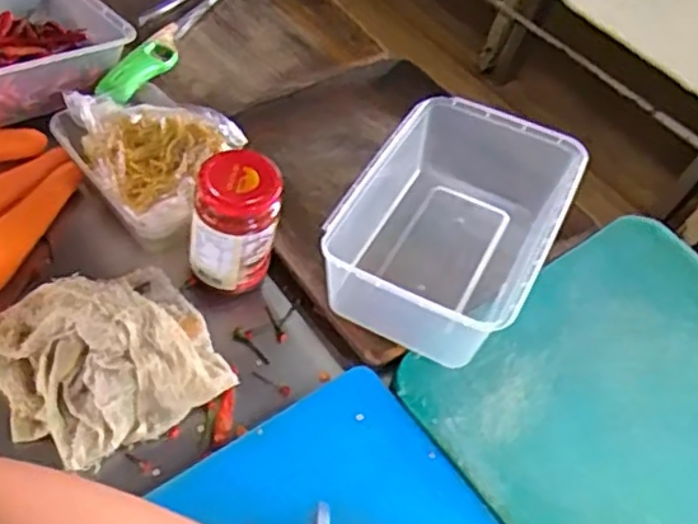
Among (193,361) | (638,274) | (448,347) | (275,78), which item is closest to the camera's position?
(193,361)

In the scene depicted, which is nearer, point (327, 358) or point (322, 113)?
point (327, 358)

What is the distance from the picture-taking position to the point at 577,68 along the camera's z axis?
2.124 m

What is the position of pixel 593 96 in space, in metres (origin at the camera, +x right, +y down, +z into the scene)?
(0.653, -0.454, 2.119)

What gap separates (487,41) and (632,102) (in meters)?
0.470

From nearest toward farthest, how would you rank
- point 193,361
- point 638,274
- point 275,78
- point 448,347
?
1. point 193,361
2. point 448,347
3. point 638,274
4. point 275,78

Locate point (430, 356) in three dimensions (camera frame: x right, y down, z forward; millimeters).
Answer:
(64, 77, 627)

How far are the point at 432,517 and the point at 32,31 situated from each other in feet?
1.985

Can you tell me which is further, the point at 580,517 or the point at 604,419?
the point at 604,419

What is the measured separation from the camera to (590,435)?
0.629 metres

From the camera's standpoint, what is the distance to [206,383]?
566 mm

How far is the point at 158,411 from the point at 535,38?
189.6 centimetres

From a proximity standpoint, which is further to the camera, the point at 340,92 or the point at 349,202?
the point at 340,92

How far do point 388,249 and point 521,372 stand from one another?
15.5 cm

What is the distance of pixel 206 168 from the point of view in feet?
1.882

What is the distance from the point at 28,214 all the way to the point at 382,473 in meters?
0.363

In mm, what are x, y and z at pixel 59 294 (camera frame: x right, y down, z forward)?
(-232, 26, 575)

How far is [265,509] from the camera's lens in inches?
20.65

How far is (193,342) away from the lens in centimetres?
59.5

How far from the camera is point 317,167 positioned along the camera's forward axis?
0.757 metres

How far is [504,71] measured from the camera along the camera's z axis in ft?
7.594

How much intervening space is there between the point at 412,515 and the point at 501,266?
0.848 ft

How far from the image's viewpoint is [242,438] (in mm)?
560
